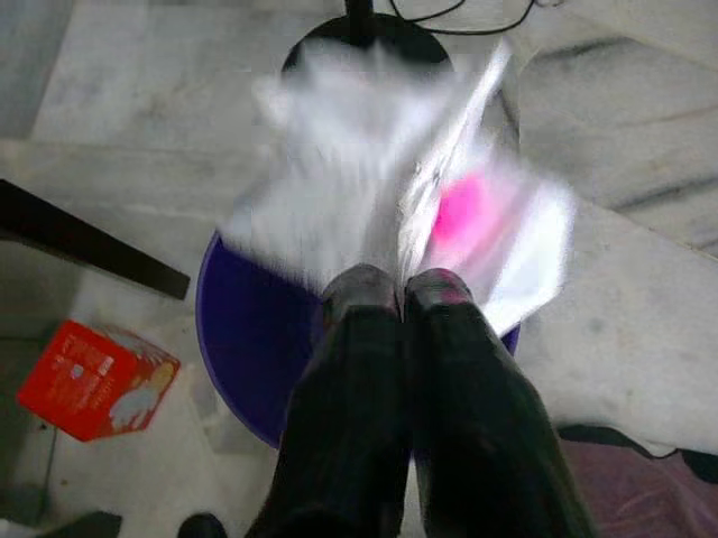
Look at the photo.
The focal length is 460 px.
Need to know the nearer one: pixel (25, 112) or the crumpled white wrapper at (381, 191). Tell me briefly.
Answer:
The crumpled white wrapper at (381, 191) is nearer.
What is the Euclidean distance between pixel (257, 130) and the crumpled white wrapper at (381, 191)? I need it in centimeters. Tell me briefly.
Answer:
The distance is about 64.7 cm.
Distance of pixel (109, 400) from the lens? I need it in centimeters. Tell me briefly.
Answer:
It's roughly 52.8 cm from the lens.
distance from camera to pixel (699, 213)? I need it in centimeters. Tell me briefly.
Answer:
It's about 64.6 cm away.
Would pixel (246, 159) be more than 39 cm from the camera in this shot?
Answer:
yes
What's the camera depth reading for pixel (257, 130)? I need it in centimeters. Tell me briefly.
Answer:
Pixel (257, 130) sits about 71.8 cm away.
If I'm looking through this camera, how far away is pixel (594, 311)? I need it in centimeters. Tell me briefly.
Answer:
62.9 cm from the camera.
